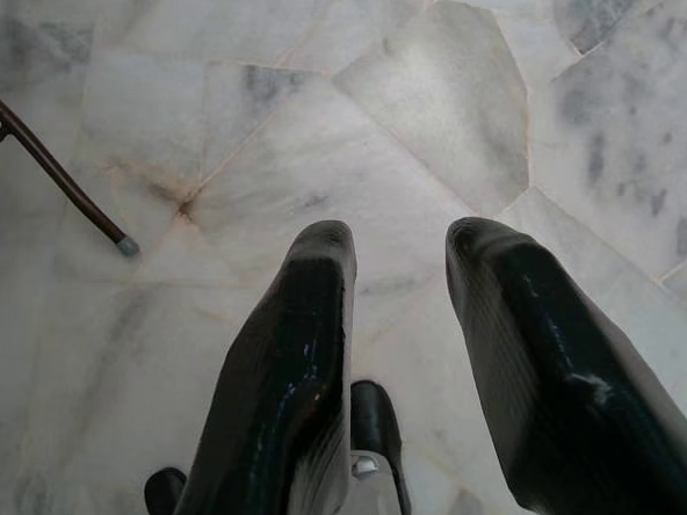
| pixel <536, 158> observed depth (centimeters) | 68 |
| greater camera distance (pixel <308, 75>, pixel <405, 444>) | pixel <308, 75> |
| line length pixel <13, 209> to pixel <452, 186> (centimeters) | 75 |
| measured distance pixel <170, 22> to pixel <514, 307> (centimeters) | 92 |
